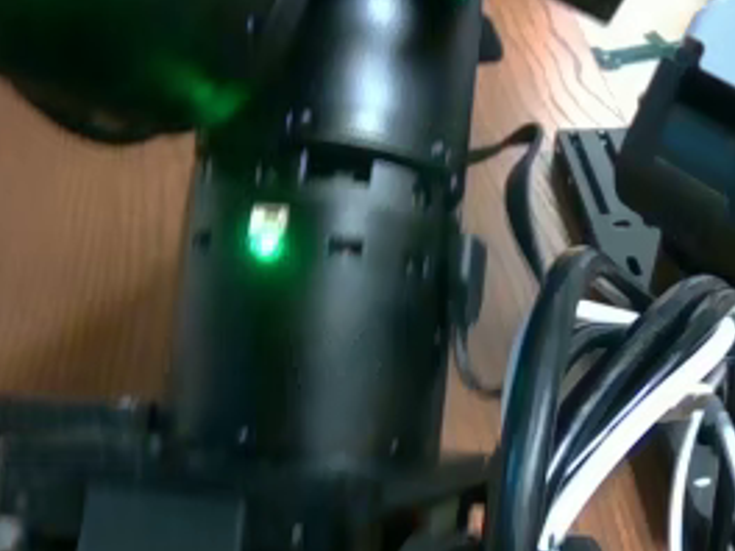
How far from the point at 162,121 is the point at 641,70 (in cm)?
61.3

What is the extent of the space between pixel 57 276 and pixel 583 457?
1.458 feet

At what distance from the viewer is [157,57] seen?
13.3cm

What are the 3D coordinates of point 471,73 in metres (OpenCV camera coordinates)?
(0.022, -0.042, 0.187)

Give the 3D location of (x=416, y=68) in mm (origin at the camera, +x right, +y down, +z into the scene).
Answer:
(10, -39, 172)

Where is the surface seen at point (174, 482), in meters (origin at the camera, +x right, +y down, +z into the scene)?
(-0.030, 0.033, 0.152)

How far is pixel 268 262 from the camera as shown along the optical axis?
0.165m

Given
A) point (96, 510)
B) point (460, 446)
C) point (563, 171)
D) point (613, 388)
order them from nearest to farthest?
1. point (613, 388)
2. point (96, 510)
3. point (460, 446)
4. point (563, 171)

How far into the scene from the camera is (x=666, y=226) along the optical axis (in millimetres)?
343

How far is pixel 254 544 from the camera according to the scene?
0.477 ft

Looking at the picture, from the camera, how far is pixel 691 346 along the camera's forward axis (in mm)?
114

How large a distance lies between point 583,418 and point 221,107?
0.077 metres

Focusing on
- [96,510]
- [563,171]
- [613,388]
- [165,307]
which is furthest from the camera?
[563,171]

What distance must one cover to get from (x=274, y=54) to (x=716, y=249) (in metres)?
0.231

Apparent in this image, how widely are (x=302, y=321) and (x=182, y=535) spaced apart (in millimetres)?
40

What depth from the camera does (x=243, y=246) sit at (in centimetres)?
16.7

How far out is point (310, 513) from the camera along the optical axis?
14.6 centimetres

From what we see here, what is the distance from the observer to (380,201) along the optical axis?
168 mm

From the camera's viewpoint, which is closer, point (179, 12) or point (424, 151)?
point (179, 12)

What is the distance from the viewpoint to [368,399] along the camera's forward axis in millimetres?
164

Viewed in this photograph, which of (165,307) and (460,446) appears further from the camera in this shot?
(165,307)
